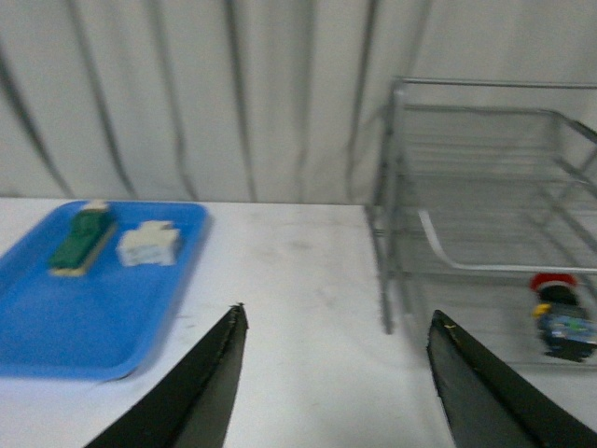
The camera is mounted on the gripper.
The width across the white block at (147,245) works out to 8.6 cm.
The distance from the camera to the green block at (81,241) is 56.3 cm.
